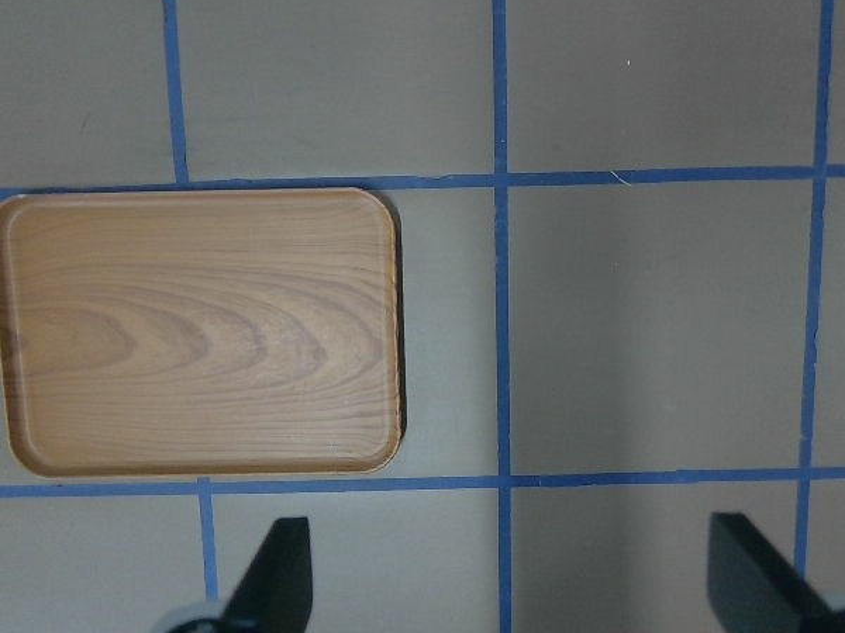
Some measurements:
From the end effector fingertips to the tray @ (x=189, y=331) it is 16in.
